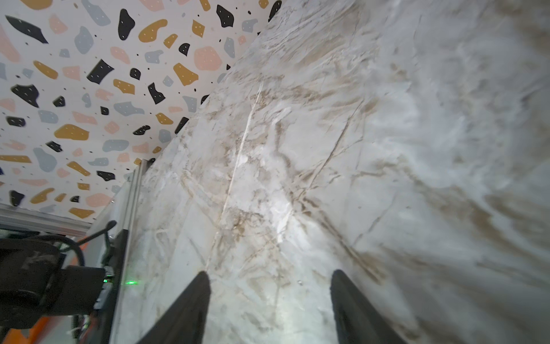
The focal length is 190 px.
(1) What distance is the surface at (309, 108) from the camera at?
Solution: 0.217 metres
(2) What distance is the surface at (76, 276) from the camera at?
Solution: 0.290 metres
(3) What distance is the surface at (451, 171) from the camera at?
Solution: 0.117 metres
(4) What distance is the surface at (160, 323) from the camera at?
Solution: 0.063 metres
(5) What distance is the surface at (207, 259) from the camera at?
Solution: 0.215 metres
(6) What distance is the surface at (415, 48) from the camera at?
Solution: 0.167 metres
